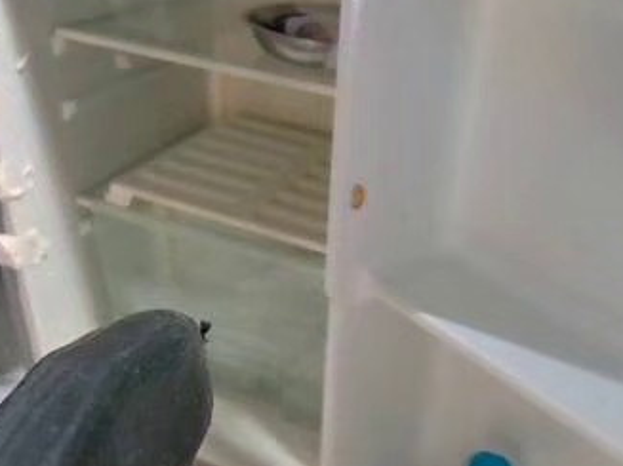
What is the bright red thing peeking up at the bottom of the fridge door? The thing peeking up there is blue, not red, and too little of it shows to say what it is.
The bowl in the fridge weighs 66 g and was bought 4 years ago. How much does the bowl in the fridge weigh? The bowl weighs 66 g.
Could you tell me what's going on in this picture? The camera is looking into an open, mostly empty white refrigerator. A metal bowl sits on an upper shelf, with a bare slatted shelf and a translucent drawer front below it. A dark, rounded object pokes in from the lower left, and a bit of something blue shows at the bottom of the door.
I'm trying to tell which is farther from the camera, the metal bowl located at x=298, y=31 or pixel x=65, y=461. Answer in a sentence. The more distant is the metal bowl located at x=298, y=31.
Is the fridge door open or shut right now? Open
